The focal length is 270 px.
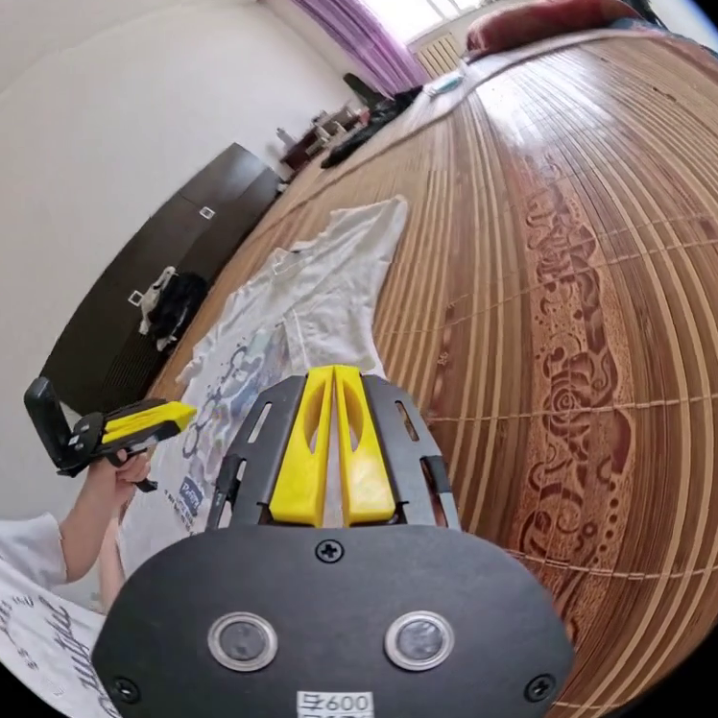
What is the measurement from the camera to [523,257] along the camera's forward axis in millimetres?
191

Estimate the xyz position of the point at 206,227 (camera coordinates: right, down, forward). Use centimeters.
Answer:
(-104.2, -89.4, 153.4)

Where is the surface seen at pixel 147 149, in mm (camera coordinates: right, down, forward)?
(-1516, -1502, 1184)

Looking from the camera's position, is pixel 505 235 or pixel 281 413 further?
pixel 505 235

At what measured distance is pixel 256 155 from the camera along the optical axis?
175.9cm

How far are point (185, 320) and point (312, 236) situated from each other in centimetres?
88.9

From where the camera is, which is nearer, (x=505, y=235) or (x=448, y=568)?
(x=448, y=568)

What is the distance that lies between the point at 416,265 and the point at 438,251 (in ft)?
0.093

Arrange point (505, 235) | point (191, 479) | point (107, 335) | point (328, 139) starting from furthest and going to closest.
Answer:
point (328, 139), point (107, 335), point (191, 479), point (505, 235)

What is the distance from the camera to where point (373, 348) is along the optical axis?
264 millimetres

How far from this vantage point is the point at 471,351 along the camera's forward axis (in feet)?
0.627

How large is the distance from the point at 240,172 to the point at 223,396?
2098mm

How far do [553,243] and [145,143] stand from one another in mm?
2445

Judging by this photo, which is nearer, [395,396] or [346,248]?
[395,396]

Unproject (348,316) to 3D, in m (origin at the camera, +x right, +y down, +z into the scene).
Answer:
(-0.011, -0.049, 0.306)

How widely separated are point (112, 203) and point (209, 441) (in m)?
1.939

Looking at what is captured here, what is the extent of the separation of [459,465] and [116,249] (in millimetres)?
2038

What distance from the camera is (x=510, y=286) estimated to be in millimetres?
191

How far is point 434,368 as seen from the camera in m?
0.208

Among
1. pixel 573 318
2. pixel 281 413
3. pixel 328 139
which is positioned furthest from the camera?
pixel 328 139

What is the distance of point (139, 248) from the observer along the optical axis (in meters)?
1.255

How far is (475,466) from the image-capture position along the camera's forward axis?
0.151 meters

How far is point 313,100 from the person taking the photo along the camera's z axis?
2.165m
